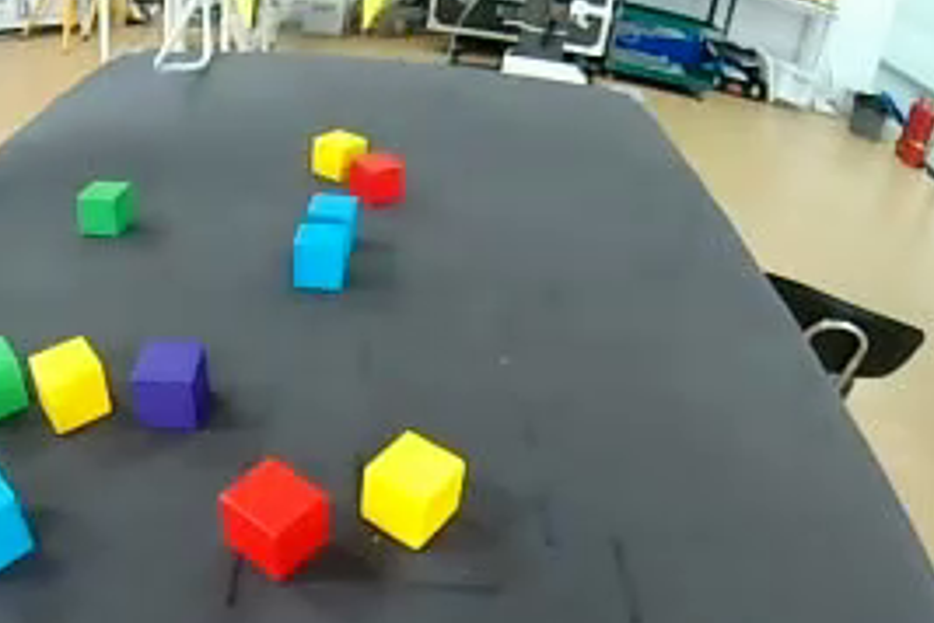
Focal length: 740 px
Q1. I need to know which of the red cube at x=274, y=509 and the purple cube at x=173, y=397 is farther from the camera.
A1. purple cube

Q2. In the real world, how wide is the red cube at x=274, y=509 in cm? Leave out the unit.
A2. 4.3

